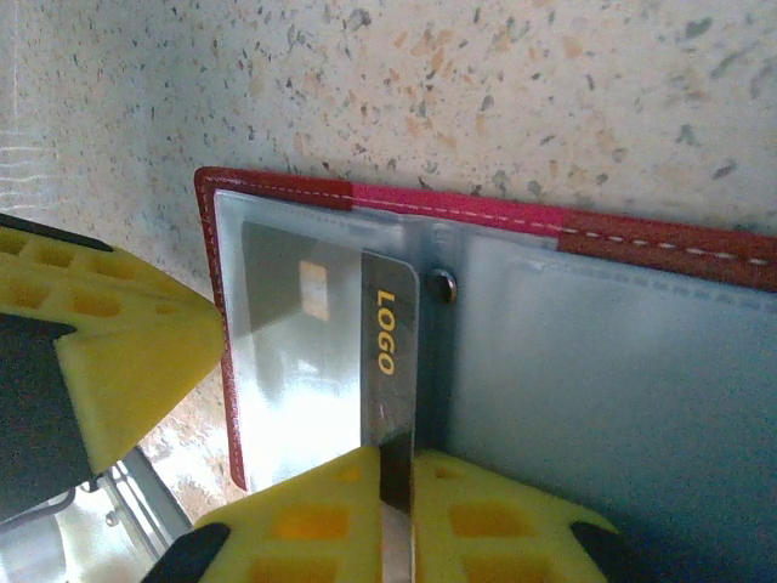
Query: Can you tell me how I should move the hand, sideways, vertically and forward or back, to get to the card holder located at (680, 253), in cm? Format: JSON Count right and up and forward as positive.
Result: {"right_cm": 3.4, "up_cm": 5.1, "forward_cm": -1.4}
Query: Give the two-axis move, ignoring depth, that centers the gripper on the credit card located at (395, 328). Answer in cm. Format: JSON Positive means right and up.
Result: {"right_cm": -0.1, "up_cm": 3.1}
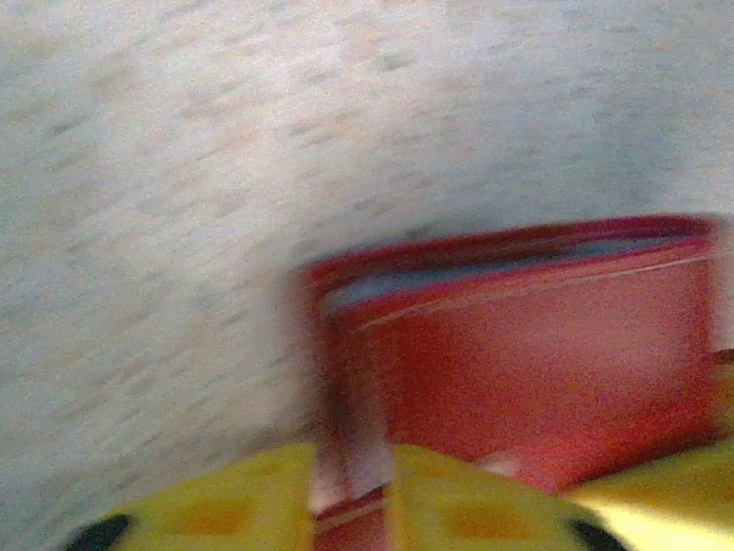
Query: Can you tell me how I should move the hand, sideways, vertically and forward or back, to get to the wallet located at (526, 369), in cm? Format: JSON Positive means right and up and forward.
Result: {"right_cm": 3.5, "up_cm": 1.7, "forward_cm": 0.9}
